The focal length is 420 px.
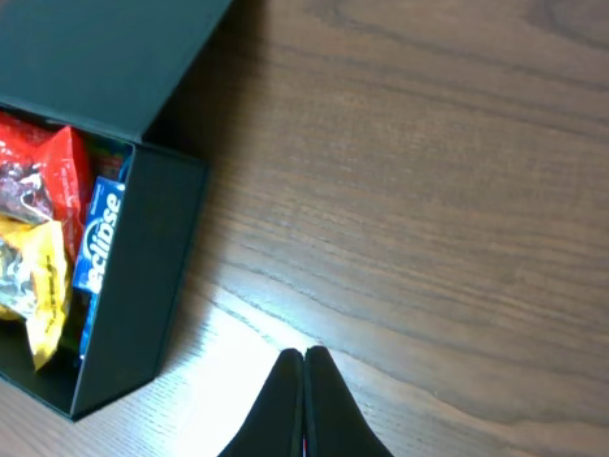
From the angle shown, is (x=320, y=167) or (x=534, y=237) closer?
(x=534, y=237)

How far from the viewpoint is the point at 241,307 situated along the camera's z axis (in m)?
0.312

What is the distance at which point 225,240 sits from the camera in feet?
1.037

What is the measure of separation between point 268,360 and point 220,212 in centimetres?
11.4

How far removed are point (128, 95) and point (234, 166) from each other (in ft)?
0.287

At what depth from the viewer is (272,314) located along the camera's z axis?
304mm

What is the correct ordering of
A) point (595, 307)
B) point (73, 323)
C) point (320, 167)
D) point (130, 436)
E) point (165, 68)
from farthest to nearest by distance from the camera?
point (130, 436)
point (73, 323)
point (320, 167)
point (165, 68)
point (595, 307)

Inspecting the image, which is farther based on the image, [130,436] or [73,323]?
[130,436]

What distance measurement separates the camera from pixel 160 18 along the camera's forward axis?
0.284m

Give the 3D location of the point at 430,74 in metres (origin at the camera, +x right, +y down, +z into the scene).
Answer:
(0.080, -0.097, 0.267)

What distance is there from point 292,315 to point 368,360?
6.0 cm

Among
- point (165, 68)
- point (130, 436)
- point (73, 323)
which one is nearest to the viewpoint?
point (165, 68)

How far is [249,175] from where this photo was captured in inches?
12.19

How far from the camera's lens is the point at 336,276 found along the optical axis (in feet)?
0.945

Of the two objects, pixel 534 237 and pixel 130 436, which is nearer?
pixel 534 237

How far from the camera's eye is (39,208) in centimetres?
29.0

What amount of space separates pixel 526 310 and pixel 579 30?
164mm

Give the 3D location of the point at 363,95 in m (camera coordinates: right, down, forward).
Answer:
(0.039, -0.089, 0.281)

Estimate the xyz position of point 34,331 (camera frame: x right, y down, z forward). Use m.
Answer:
(-0.198, 0.075, 0.304)

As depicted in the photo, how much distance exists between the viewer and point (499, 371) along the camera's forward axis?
255 mm

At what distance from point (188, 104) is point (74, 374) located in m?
0.219

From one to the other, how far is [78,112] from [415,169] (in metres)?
0.216

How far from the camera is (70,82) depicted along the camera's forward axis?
0.274 meters
